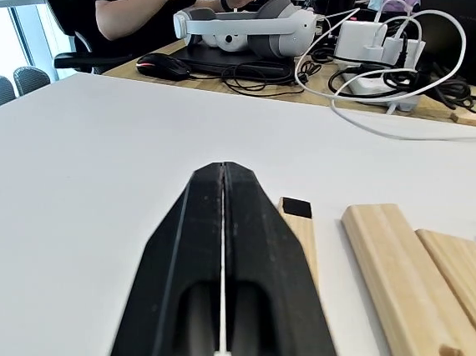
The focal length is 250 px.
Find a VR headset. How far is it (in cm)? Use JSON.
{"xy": [278, 31], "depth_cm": 48.5}
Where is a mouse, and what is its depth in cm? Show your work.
Position in the image: (155, 64)
Endpoints: (138, 61), (190, 72)
Size in pixels = √((190 − 138)² + (72 − 61)²) = 53 px
Real size ≈ 11.2 cm
Depth = focal length × real size / size in pixels = 250 × 11.2 / 53 = 52.8 cm
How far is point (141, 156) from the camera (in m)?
0.276
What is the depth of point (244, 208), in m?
0.066
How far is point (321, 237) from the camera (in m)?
0.195
